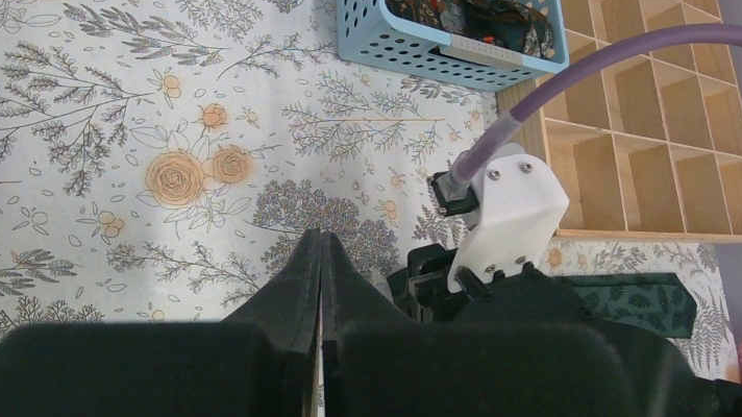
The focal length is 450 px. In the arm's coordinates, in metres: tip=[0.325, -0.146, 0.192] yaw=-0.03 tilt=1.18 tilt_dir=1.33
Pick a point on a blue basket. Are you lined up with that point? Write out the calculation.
Blue basket: at (385, 41)
Going straight down, the gripper lands at: (205, 272)
Offset right in the image ~ 0.117 m
Offset up in the image ~ 0.182 m
Image right, in the arm's axes = (cos(yaw), sin(yaw)) = (cos(-0.03), sin(-0.03)) = (1.000, -0.030)
Image up, in the arm's axes = (-sin(yaw), cos(yaw)) = (0.030, 1.000)
Move = offset right * image right + offset up * image up = 0.117 * (1.000, -0.030) + 0.182 * (0.030, 1.000) = (0.122, 0.178) m
New position = tip + move = (0.325, -0.146) + (0.122, 0.178) = (0.447, 0.032) m
Distance to move = sqrt(0.122**2 + 0.178**2) = 0.216 m
Lined up (within 0.02 m)? 0.216 >= 0.02, so no
